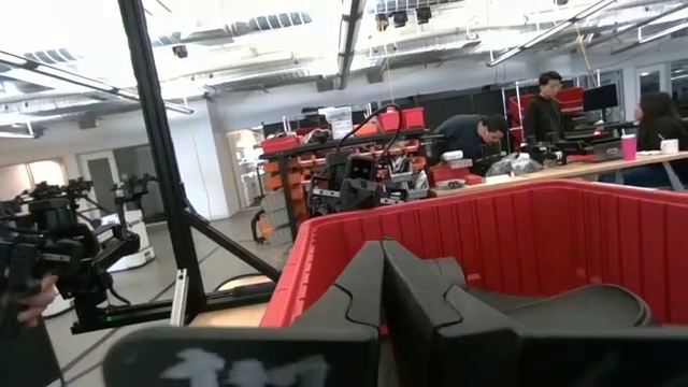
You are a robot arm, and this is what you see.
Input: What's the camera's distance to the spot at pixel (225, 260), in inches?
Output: approx. 164.8 inches
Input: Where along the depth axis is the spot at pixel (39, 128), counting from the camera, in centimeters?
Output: approx. 463.7 centimeters
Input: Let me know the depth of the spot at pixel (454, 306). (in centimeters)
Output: approx. 6.4 centimeters
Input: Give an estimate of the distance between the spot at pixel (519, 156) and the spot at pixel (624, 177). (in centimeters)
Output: approx. 85.0 centimeters
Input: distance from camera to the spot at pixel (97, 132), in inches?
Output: approx. 185.3 inches
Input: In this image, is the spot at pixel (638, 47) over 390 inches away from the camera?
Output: no
